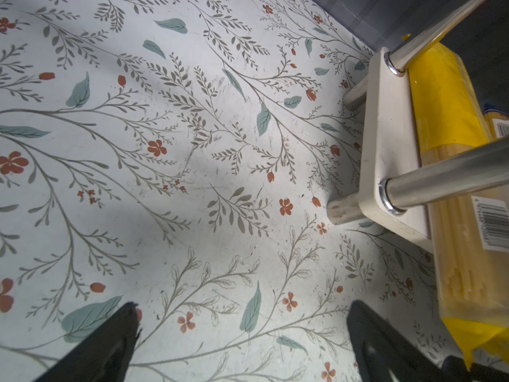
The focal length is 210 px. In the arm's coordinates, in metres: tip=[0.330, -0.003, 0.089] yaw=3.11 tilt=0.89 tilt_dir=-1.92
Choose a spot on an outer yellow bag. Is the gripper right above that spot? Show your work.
Outer yellow bag: pixel (491, 297)
Going straight down, the gripper lands at: (204, 301)
Gap right in the image: about 0.165 m
Gap up in the image: about 0.002 m
Image right, in the arm's axes = (cos(yaw), sin(yaw)) = (cos(3.11), sin(3.11)) = (-1.000, 0.032)
Image up, in the arm's axes = (-sin(yaw), cos(yaw)) = (-0.032, -1.000)
Move = gap right * image right + gap up * image up = 0.165 * (-1.000, 0.032) + 0.002 * (-0.032, -1.000) = (-0.165, 0.003) m
Target = tip + move = (0.330, -0.003) + (-0.165, 0.003) = (0.165, 0.000) m
Distance to move = sqrt((-0.165)^2 + 0.003^2) = 0.165 m
Lined up (within 0.02 m)? 0.165 >= 0.02, so no
